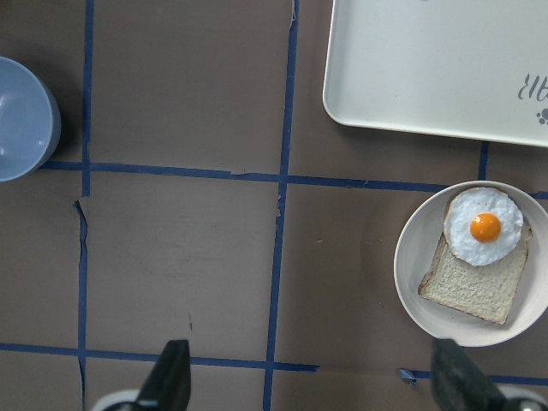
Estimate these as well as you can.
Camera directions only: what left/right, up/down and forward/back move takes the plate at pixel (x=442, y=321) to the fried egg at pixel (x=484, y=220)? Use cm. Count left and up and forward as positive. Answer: (-3, 13, -4)
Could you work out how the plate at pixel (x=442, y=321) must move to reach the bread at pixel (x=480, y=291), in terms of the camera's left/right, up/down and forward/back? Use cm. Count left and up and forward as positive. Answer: (-4, 4, -1)
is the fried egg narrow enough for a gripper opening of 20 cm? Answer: yes
